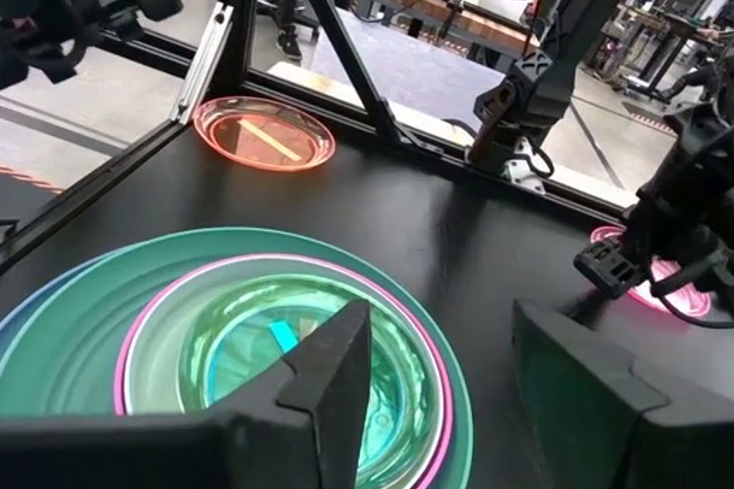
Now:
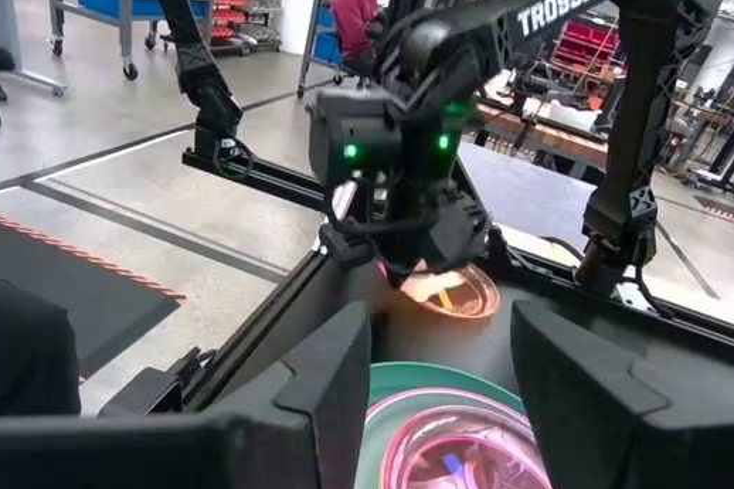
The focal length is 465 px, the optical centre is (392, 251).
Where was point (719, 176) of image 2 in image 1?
[647, 83]
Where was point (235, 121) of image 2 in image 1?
out of view
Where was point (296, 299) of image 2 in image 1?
[137, 169]
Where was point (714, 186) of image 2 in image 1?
[642, 93]
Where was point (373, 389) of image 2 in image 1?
[196, 253]
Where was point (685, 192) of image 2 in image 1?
[615, 98]
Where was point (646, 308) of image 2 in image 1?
[534, 186]
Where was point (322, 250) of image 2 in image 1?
[181, 120]
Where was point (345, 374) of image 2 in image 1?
on the gripper
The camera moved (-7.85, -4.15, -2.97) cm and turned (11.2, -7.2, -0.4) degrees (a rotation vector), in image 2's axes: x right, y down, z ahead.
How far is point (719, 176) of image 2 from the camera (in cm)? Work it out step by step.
In image 1: (647, 83)
Lens distortion: small
Without the rotation = (647, 83) rotated by (-11.2, 7.2, 0.4) degrees = (714, 173)
Disparity in x = 714 - 719 = -5 px, too small to triangulate
Depth ≈ 496.2 cm
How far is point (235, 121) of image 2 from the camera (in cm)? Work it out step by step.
In image 1: out of view, so can't triangulate
Depth ≈ 70.3 cm
